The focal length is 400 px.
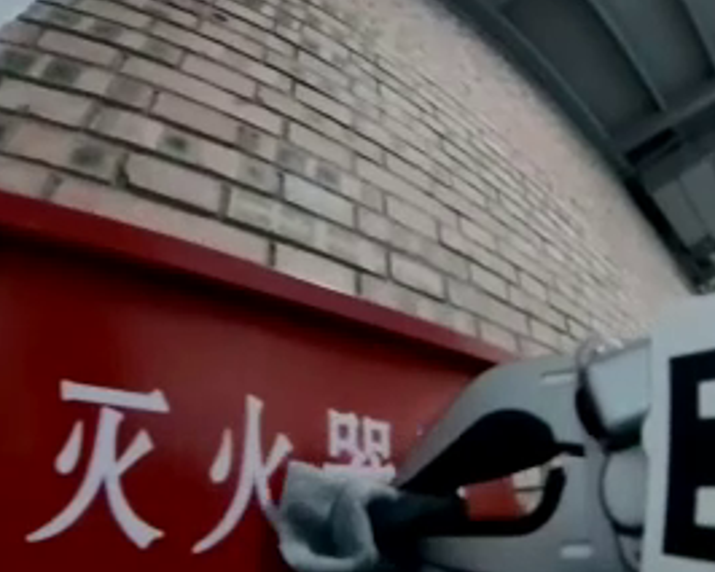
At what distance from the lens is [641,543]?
0.276ft

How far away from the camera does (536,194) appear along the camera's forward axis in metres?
1.169

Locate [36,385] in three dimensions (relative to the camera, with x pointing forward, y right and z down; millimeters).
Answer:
(128, -120, 31)

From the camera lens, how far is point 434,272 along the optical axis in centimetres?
65.9

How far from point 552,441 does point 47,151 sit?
510 mm

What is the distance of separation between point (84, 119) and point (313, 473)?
48.0 cm

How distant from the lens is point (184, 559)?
12.4 cm

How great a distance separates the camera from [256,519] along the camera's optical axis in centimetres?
14.7

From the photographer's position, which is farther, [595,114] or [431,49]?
[595,114]

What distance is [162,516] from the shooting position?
0.421 feet

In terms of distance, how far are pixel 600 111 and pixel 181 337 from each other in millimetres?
3129

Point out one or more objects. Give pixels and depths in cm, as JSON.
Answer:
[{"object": "bumpy brick wall", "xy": [318, 57], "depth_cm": 78.2}, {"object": "red fire extinguisher box", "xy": [135, 487], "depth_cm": 12.9}]

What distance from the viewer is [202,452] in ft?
0.494

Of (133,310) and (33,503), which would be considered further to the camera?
(133,310)

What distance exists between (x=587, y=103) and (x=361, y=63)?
229.8 cm

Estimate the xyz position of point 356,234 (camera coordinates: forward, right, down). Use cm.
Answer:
(59.0, -0.2, -7.3)

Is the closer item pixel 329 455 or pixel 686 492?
pixel 686 492

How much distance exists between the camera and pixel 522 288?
2.734 ft
